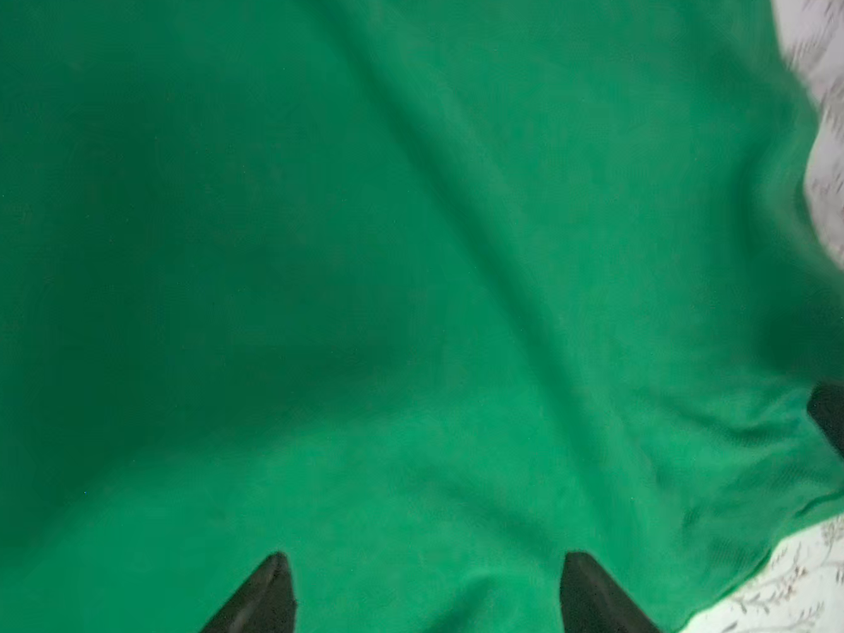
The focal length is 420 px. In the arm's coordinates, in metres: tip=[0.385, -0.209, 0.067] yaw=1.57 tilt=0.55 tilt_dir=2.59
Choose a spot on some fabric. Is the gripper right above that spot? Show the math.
Fabric: at (348, 265)
Where the gripper would land: (378, 493)
Offset right in the picture: about -0.010 m
Offset up in the picture: about 0.073 m
Picture right, in the arm's axes = (cos(yaw), sin(yaw)) = (cos(1.57), sin(1.57)) = (0.001, 1.000)
Picture up, in the arm's axes = (-sin(yaw), cos(yaw)) = (-1.000, 0.001)
Move = offset right * picture right + offset up * picture up = -0.010 * (0.001, 1.000) + 0.073 * (-1.000, 0.001) = (-0.073, -0.010) m
New position = tip + move = (0.385, -0.209) + (-0.073, -0.010) = (0.312, -0.219) m
Distance to move = sqrt((-0.073)^2 + (-0.010)^2) = 0.074 m
Lined up (within 0.02 m)? 0.074 >= 0.02, so no
